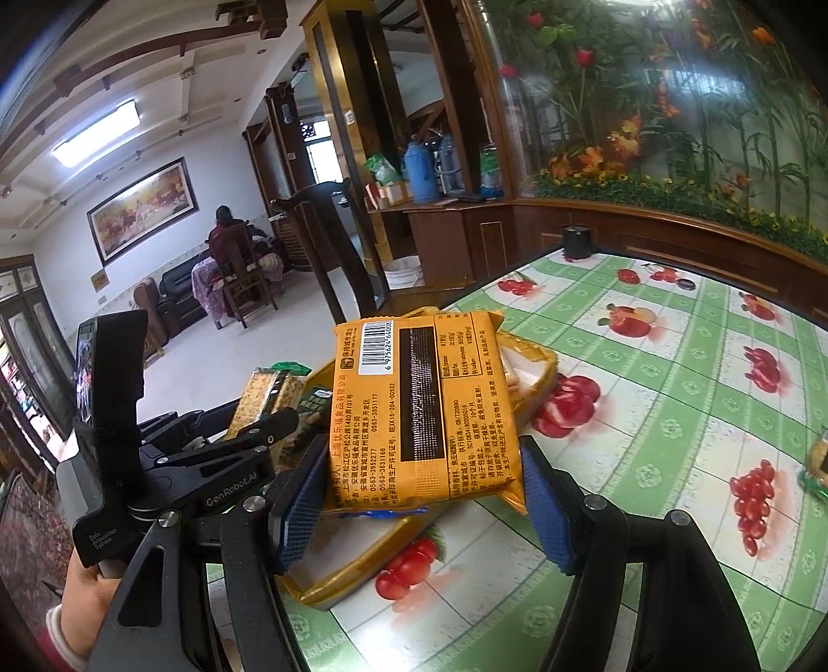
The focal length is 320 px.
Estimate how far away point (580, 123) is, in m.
0.892
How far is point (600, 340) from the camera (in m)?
0.331
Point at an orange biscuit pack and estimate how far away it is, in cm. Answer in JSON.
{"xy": [418, 414], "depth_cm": 11.2}
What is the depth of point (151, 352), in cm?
294.9
